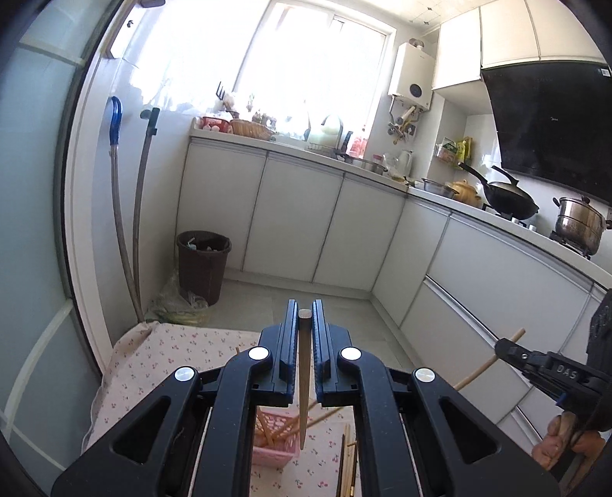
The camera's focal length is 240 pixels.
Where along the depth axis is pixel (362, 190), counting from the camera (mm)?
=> 1221 mm
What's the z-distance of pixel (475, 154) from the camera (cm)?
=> 129.0 cm
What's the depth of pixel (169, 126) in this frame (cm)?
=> 71.0 cm
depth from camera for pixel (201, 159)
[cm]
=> 102.8 cm
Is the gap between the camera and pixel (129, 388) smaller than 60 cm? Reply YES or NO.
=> YES
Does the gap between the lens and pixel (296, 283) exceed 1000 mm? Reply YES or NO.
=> YES
